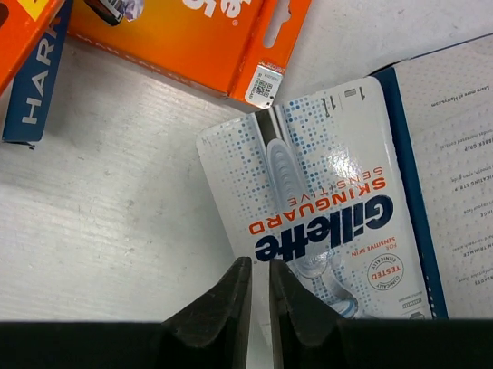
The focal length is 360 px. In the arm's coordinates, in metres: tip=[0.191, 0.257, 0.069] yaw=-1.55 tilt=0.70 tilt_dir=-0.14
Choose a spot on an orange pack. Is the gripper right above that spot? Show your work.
Orange pack: at (7, 26)
Going straight down, the gripper lands at: (244, 238)
Offset right in the picture: about -0.081 m
Offset up in the picture: about 0.084 m
Picture right, in the arm's axes = (cos(yaw), sin(yaw)) = (cos(-1.55), sin(-1.55)) = (0.021, -1.000)
Picture up, in the arm's axes = (-sin(yaw), cos(yaw)) = (1.000, 0.021)
Move = offset right * picture right + offset up * picture up = -0.081 * (0.021, -1.000) + 0.084 * (1.000, 0.021) = (0.082, 0.083) m
Goal = tip + move = (0.191, 0.257) + (0.082, 0.083) = (0.273, 0.340) m
Distance to move = sqrt(0.082^2 + 0.083^2) = 0.117 m
Lined up (within 0.02 m)? 0.117 >= 0.02, so no
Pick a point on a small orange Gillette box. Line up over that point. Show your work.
Small orange Gillette box: at (205, 44)
Going straight down, the gripper lands at: (244, 238)
Offset right in the picture: about -0.019 m
Offset up in the picture: about 0.096 m
Picture right, in the arm's axes = (cos(yaw), sin(yaw)) = (cos(-1.55), sin(-1.55)) = (0.021, -1.000)
Picture up, in the arm's axes = (-sin(yaw), cos(yaw)) = (1.000, 0.021)
Move = offset right * picture right + offset up * picture up = -0.019 * (0.021, -1.000) + 0.096 * (1.000, 0.021) = (0.096, 0.021) m
Goal = tip + move = (0.191, 0.257) + (0.096, 0.021) = (0.287, 0.278) m
Distance to move = sqrt(0.096^2 + 0.021^2) = 0.098 m
Lined up to begin with (within 0.02 m)? 0.098 >= 0.02, so no
